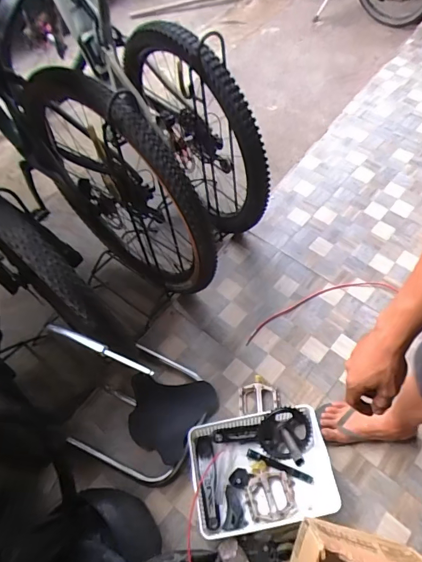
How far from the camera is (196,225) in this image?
0.98 metres

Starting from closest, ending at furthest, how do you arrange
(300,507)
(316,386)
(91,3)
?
(300,507)
(316,386)
(91,3)

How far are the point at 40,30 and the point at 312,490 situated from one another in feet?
7.21

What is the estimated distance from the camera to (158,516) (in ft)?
3.36

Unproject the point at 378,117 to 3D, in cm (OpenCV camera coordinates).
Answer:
(75.5, -74.0, 183.3)

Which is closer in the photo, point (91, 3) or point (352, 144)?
point (91, 3)

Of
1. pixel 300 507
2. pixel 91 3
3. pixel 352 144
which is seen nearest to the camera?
pixel 300 507

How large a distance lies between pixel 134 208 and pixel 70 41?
4.289 feet

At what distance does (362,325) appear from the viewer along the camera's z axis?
1.26 m

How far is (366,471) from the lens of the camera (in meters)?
1.05

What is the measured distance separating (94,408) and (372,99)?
5.769 ft

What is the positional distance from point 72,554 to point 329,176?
4.763 feet

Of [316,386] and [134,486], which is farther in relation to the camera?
[316,386]

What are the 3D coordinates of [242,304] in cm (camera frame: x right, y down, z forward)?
(10.2, 7.7, 133.3)

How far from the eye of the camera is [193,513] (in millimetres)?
1035

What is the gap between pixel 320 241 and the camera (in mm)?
1449

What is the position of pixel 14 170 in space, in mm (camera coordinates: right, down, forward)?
(-906, -510, 1905)

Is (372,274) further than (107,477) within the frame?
Yes

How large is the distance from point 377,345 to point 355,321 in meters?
0.77

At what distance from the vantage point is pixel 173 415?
1.14 meters

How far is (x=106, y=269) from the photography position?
1.54 meters

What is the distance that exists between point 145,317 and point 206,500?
60.3 cm

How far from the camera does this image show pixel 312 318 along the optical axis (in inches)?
50.95
